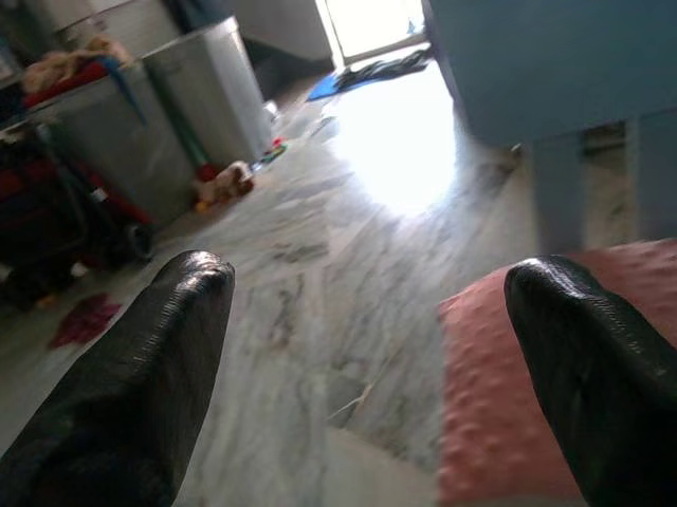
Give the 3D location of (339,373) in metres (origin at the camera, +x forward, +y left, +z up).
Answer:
(0.888, 0.004, -0.247)

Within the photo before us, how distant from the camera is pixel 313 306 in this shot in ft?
3.48

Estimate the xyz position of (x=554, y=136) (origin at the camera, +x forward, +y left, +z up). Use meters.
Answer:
(0.405, -0.203, 0.111)

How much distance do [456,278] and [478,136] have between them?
0.60 m

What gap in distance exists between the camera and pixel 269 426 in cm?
85.0

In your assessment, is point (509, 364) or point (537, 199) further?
point (537, 199)

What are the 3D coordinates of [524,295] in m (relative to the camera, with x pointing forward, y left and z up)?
(0.093, -0.040, -0.009)

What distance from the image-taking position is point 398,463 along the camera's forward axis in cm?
73.2

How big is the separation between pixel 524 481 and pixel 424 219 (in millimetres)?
935

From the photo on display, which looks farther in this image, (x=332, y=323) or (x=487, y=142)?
(x=332, y=323)

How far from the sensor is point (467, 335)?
0.39 m

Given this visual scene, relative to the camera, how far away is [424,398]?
31.17 inches

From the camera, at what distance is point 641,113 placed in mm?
379

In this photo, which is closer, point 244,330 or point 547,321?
point 547,321

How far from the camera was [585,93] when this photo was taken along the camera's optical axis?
0.38 metres

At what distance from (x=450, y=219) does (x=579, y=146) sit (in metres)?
0.75

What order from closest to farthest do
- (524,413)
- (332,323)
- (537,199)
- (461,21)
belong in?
(524,413), (461,21), (537,199), (332,323)

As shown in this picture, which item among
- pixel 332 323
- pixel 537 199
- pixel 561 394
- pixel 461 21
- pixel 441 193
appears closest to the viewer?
pixel 561 394

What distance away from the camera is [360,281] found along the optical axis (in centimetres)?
107.5

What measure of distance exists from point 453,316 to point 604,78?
0.823 ft

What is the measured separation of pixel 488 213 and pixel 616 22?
78.3 cm

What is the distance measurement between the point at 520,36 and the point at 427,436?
24.92 inches

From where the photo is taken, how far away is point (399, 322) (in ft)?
3.06
